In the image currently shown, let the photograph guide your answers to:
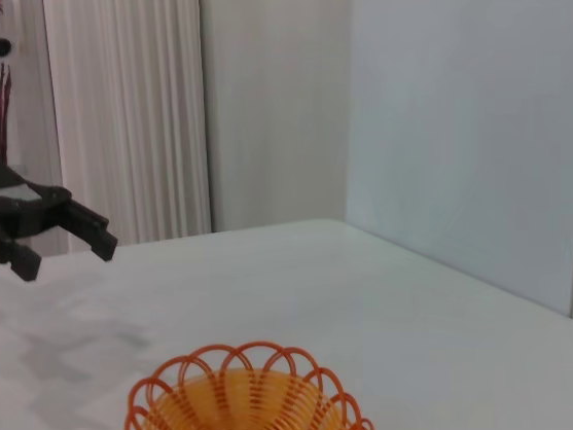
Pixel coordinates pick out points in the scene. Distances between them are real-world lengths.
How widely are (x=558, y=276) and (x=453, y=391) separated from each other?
19.9 centimetres

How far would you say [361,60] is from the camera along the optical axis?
854 millimetres

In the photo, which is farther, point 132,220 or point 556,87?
point 132,220

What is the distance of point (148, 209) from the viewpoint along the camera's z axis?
1.66 m

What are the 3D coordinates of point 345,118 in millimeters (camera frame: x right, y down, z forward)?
(91, -149, 961)

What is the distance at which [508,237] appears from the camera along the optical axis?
630 mm

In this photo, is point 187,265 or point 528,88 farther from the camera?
point 187,265

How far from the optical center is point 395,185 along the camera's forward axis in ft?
2.65

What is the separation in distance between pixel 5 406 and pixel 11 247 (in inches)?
4.48

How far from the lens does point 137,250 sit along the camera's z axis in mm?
809

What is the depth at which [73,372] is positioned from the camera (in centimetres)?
49.0

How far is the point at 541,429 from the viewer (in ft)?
1.30

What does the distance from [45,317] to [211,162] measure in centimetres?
106.6

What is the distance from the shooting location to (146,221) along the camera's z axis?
5.455 ft

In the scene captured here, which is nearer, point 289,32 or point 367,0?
point 367,0

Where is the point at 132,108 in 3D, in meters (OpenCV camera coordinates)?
(-0.384, -0.266, 1.572)

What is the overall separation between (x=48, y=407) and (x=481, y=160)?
0.47m

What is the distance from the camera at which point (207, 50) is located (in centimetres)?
156.3

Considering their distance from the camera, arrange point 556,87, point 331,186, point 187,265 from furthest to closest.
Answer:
point 331,186 → point 187,265 → point 556,87

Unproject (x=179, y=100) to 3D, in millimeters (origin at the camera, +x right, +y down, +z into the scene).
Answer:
(-273, -293, 1603)

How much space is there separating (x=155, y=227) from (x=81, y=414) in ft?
4.12

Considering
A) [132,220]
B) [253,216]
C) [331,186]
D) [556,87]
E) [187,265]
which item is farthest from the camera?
[132,220]

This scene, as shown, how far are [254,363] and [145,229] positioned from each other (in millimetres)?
1223
